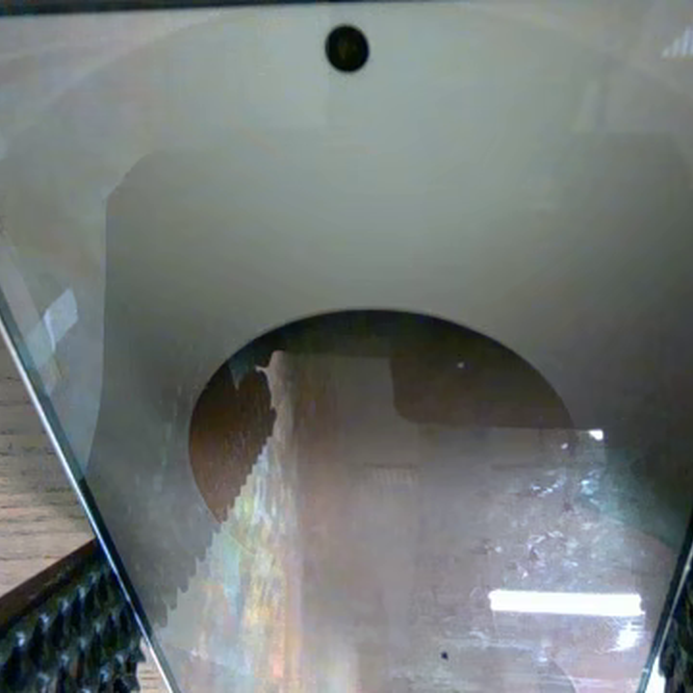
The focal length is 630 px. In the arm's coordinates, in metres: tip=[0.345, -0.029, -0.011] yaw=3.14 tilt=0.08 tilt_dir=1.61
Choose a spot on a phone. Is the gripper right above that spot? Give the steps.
Phone: at (380, 237)
Going straight down, the gripper lands at: (408, 568)
Offset right in the picture ~ -0.003 m
Offset up in the picture ~ 0.055 m
Picture right, in the arm's axes = (cos(yaw), sin(yaw)) = (cos(3.14), sin(3.14)) = (-1.000, 0.002)
Picture up, in the arm's axes = (-sin(yaw), cos(yaw)) = (-0.002, -1.000)
Move = offset right * picture right + offset up * picture up = -0.003 * (-1.000, 0.002) + 0.055 * (-0.002, -1.000) = (0.003, -0.055) m
Goal = tip + move = (0.345, -0.029) + (0.003, -0.055) = (0.348, -0.084) m
Length of the move = sqrt(0.003**2 + (-0.055)**2) = 0.055 m
Lined up (within 0.02 m)? 0.055 >= 0.02, so no
